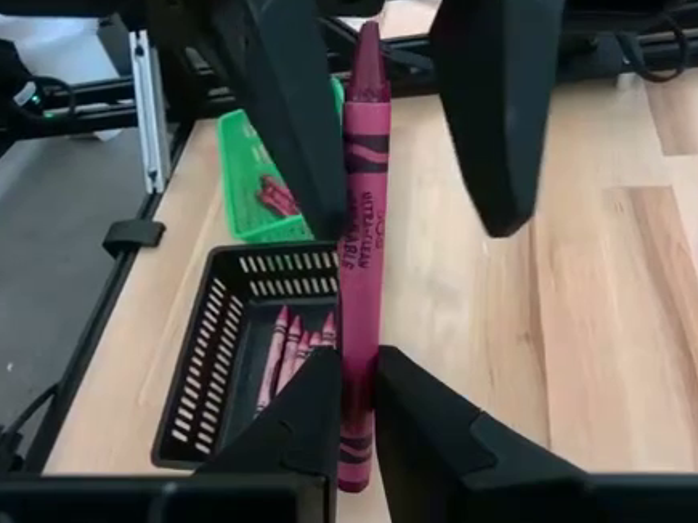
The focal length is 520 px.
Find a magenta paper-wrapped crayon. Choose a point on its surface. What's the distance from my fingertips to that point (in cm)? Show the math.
Where the fingertips would meet: pixel (359, 365), depth ≈ 10.9 cm
Magenta paper-wrapped crayon: pixel (366, 105), depth ≈ 8.2 cm
Forward = object depth − fingertip depth = 8.2 − 10.9 = -2.7 cm
Right of the fingertips ≈ -0.1 cm
Down from the fingertips ≈ -4.6 cm
Straight-line distance = √(forward² + right² + down²) = √((-2.7)² + (-0.1)² + (-4.6)²) = 5.3 cm
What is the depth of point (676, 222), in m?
0.353
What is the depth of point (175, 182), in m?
0.523
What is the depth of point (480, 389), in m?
0.322
